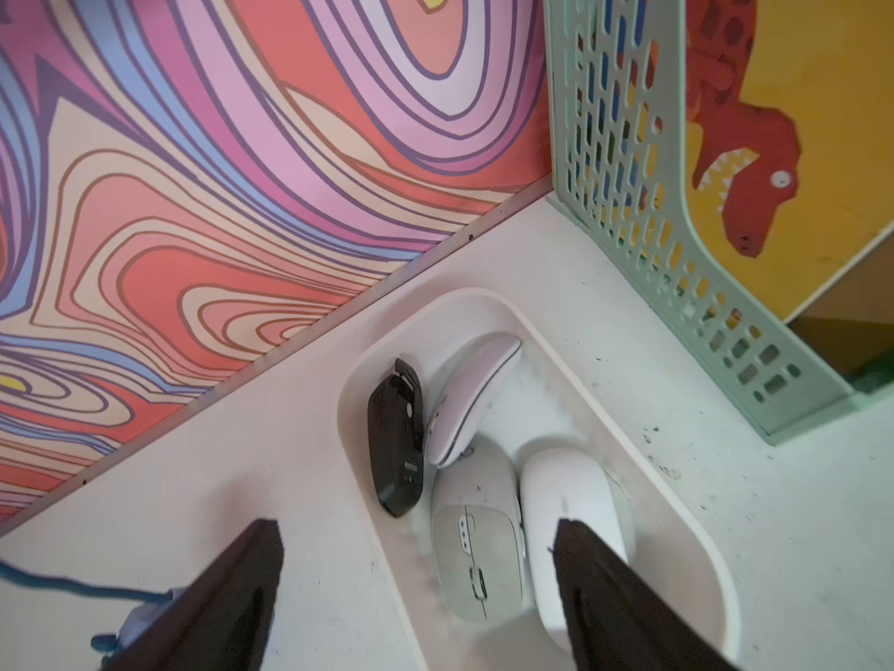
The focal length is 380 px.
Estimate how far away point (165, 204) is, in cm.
29.5
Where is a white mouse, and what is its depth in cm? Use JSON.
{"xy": [478, 539], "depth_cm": 24.4}
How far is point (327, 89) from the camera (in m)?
0.282
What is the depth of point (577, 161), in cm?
30.7
